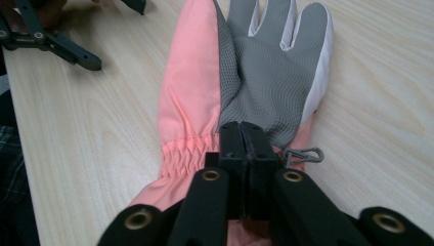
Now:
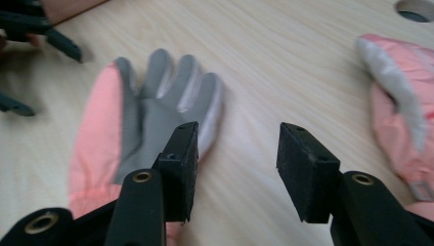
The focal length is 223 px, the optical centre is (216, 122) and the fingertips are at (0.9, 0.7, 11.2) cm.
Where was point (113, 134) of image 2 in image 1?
[210, 73]
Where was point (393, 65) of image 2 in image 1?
out of view
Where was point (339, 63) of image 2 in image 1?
out of view
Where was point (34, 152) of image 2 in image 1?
[105, 107]
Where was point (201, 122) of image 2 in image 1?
[315, 60]
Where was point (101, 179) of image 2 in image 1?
[204, 127]
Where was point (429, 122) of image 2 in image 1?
out of view
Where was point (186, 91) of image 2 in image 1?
[287, 27]
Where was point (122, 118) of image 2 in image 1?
[218, 54]
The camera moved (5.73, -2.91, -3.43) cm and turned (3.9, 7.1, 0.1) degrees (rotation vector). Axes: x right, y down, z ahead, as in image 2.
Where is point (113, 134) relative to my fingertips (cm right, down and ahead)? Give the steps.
Same point in image 1: (210, 73)
Lens distortion: small
Corrected for the turn = (210, 73) rotated by (-3.9, -7.1, -0.1) degrees = (182, 88)
Shift in x = 182 - 113 = 69 px
Pixels from centre = 182 - 216 = -34 px
Depth = (focal length * move right - pixels from centre * move ahead) / shift = (223 * 5.73 - (-34) * (-3.43)) / 69 = (1277.79 - 116.62) / 69 = 1161.17 / 69 = 16.8 cm
Right of the camera = (x - centre x) * depth / focal length = (113 - 216) * 16.8 / 223 = -7.8 cm
Down from the camera = (y - centre y) * depth / focal length = (134 - 122) * 16.8 / 223 = 0.9 cm
Offset = (right, down, depth) - fingertips = (-7.8, 0.9, 16.8) - (0.9, 0.7, 11.2) = (-8.7, 0.2, 5.6) cm
Would the fingertips close on that exact spot? no
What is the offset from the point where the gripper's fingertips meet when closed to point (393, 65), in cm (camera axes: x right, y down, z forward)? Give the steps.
Same point in image 1: out of view, so can't triangulate
Depth: about 16.8 cm
Right of the camera: about 13.5 cm
Down from the camera: about -4.4 cm
Offset = (right, down, depth) - fingertips = (13.5, -4.4, 16.8) - (0.9, 0.7, 11.2) = (12.6, -5.1, 5.6) cm
Would the fingertips close on that exact spot? no
